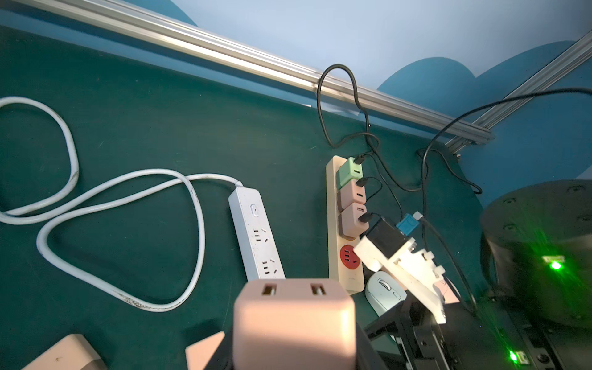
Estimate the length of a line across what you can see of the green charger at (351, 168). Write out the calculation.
Actual size ~ 4.6 cm
Opposite edges: (336, 177), (361, 164)
Apparent size = sqrt((361 - 336)**2 + (177 - 164)**2) = 28 px
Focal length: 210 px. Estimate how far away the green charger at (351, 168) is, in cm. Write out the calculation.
Distance from the camera = focal length * actual size / apparent size = 210 * 4.6 / 28 = 34.5 cm
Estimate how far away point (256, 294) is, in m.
0.072
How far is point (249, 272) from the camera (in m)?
0.262
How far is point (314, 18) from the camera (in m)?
0.372
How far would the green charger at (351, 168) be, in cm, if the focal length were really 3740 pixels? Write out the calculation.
Distance from the camera = focal length * actual size / apparent size = 3740 * 4.6 / 28 = 614.4 cm
